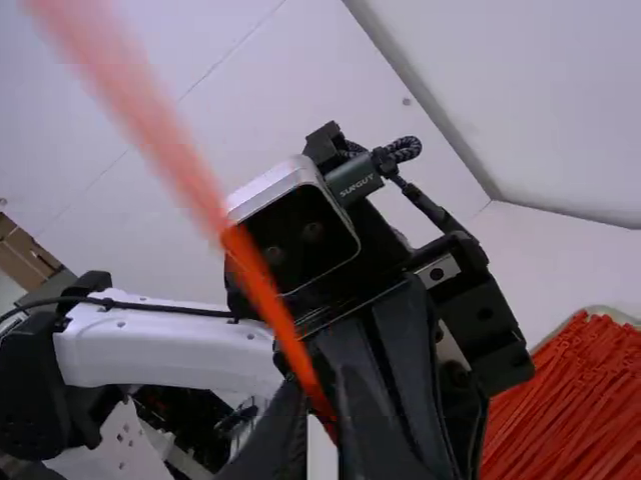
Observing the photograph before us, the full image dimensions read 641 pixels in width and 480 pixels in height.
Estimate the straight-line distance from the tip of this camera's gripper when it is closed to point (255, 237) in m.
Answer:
0.062

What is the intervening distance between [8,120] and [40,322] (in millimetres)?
658

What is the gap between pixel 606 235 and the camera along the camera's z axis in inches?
23.14

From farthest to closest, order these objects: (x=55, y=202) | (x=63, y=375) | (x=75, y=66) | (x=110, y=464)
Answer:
1. (x=55, y=202)
2. (x=75, y=66)
3. (x=110, y=464)
4. (x=63, y=375)

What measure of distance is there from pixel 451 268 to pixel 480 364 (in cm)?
4.2

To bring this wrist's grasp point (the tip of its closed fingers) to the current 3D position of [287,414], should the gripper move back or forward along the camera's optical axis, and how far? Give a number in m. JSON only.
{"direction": "back", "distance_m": 0.026}

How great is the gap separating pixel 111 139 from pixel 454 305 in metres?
0.780

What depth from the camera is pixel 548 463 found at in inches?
15.56

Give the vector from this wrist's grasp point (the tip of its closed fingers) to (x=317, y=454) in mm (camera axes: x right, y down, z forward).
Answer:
(-7, 321, 567)

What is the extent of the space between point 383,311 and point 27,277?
9.906 feet

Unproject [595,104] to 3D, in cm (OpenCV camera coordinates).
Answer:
(34.9, -17.9, 49.6)

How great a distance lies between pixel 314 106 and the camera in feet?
2.606

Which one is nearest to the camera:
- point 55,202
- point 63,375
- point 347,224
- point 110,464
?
point 347,224

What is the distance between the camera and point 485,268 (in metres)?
0.163

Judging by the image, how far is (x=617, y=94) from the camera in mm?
460

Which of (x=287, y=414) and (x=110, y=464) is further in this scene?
(x=110, y=464)

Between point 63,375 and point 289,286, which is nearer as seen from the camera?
point 289,286

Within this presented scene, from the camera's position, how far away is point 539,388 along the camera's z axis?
0.464m

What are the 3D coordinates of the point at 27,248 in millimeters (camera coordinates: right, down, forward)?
(-1848, 24, 2441)

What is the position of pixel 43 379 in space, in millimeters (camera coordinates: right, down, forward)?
(-192, 93, 268)

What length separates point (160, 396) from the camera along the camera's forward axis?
1.785 m

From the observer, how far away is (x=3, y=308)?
2.743 metres

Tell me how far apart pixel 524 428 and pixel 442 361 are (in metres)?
0.378

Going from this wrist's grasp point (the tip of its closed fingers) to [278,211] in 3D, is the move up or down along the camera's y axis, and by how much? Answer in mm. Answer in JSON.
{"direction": "up", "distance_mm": 46}

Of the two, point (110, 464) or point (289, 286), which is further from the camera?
point (110, 464)

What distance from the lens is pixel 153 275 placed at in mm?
821

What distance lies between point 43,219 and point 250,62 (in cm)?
51.1
